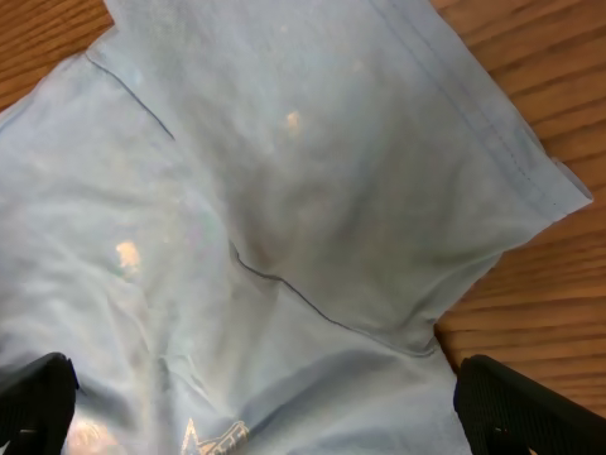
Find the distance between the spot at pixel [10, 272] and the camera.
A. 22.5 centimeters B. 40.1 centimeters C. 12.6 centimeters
A. 22.5 centimeters
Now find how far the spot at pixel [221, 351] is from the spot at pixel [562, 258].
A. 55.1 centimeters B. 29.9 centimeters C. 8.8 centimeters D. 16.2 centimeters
D. 16.2 centimeters
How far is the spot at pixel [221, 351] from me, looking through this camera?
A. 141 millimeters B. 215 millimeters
B. 215 millimeters
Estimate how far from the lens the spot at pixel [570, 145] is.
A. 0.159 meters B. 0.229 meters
A. 0.159 meters
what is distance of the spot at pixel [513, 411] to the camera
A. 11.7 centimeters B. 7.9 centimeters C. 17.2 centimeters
B. 7.9 centimeters
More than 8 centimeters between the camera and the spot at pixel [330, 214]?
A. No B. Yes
B. Yes
